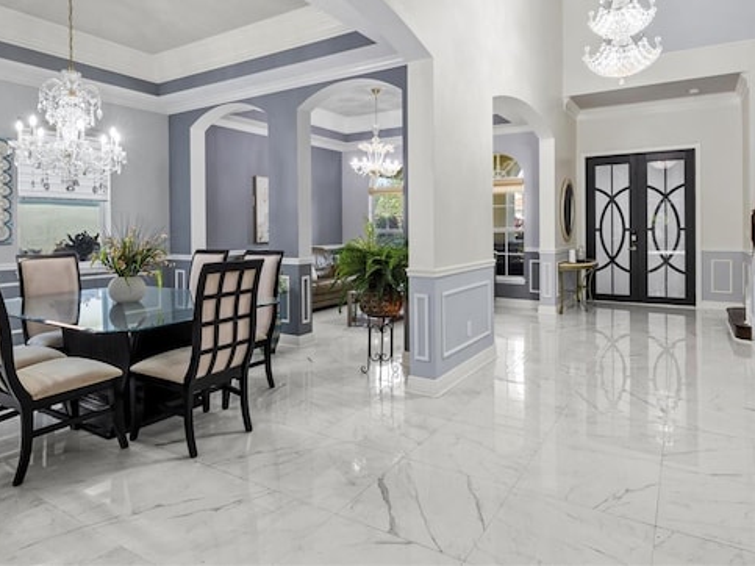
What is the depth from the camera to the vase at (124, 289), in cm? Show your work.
Opposite edges: (107, 289), (145, 289)
Physical span across the view ≈ 26.7 cm
Span in pixels = 145 - 107 = 38 px
Focal length ≈ 520 px
Distance = focal length * physical span / span in pixels = 520 * 26.7 / 38 = 365.4 cm
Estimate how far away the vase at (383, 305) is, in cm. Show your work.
Opposite edges: (359, 304), (402, 307)
Physical span across the view ≈ 36.5 cm
Span in pixels = sqrt((402 - 359)^2 + (307 - 304)^2) = 43 px
Distance = focal length * physical span / span in pixels = 520 * 36.5 / 43 = 441.4 cm
